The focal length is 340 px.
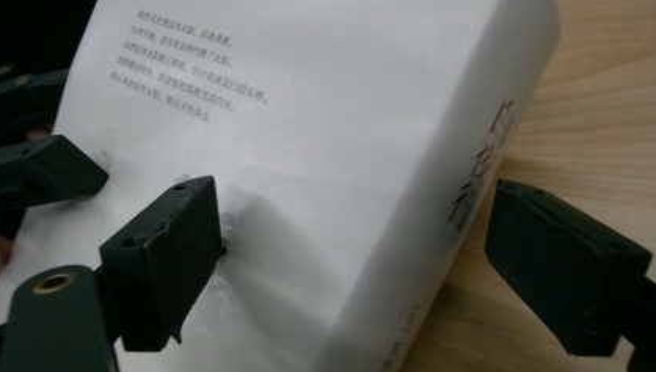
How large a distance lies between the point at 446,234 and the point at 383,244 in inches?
0.87

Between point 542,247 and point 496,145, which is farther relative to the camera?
point 496,145

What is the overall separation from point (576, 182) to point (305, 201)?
0.345 ft

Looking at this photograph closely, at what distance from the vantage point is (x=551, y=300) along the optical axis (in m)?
0.070

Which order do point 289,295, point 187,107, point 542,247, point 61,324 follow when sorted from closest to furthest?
point 61,324 → point 542,247 → point 289,295 → point 187,107

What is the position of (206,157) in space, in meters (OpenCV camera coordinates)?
(-0.040, -0.009, 0.112)

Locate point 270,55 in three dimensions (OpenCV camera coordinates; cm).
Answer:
(-1.8, -4.1, 10.6)

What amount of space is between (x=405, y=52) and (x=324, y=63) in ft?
0.077

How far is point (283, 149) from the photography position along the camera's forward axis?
0.101 m

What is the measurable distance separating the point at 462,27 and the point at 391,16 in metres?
0.019

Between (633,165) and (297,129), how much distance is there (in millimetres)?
121

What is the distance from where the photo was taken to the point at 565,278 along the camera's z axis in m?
0.066

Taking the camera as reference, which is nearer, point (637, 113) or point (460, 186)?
point (460, 186)

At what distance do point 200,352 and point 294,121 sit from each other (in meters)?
0.076

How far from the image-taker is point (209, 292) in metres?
0.104

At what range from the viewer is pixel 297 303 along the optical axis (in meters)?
0.092

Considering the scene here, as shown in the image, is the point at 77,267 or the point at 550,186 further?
the point at 550,186

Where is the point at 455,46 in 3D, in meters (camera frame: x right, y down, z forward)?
(0.032, -0.035, 0.086)

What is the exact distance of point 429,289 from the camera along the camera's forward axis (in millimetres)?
102

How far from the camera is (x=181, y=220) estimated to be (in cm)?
7.0

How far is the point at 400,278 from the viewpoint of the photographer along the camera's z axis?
0.092 m

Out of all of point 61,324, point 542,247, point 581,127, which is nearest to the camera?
point 61,324

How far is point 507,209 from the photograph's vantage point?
85 millimetres
